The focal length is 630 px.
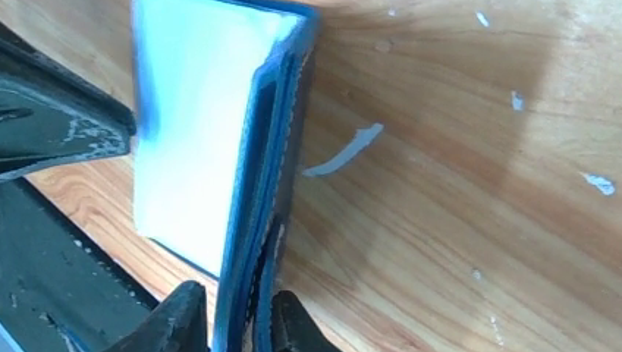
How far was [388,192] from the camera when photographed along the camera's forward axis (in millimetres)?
183

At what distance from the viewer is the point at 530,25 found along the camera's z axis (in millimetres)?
148

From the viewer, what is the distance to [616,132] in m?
0.142

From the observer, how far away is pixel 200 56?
0.211 metres

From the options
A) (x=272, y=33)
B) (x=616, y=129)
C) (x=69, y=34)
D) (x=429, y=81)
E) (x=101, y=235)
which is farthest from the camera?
(x=101, y=235)

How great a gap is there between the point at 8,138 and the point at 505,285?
0.547 feet

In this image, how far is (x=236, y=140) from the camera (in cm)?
21.2

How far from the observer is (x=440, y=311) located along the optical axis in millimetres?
181

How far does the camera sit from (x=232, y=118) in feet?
0.691

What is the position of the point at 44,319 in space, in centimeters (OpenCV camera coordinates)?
(-15.3, 8.2, 34.5)

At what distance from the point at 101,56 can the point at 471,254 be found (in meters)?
0.171

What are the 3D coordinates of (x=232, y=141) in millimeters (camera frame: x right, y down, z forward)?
(-27, -11, 214)

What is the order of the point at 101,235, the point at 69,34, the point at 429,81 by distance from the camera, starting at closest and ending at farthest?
1. the point at 429,81
2. the point at 69,34
3. the point at 101,235

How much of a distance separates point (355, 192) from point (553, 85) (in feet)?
0.211

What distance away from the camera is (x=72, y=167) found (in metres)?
0.294

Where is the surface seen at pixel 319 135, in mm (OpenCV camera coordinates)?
(2, -12, 194)

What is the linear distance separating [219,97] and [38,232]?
0.180m

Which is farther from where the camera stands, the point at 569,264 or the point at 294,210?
the point at 294,210

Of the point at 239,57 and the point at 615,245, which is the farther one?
the point at 239,57

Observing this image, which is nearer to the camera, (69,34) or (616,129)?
(616,129)

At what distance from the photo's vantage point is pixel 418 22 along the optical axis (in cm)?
16.5

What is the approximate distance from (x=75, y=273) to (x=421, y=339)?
0.672 feet

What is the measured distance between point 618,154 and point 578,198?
13 millimetres
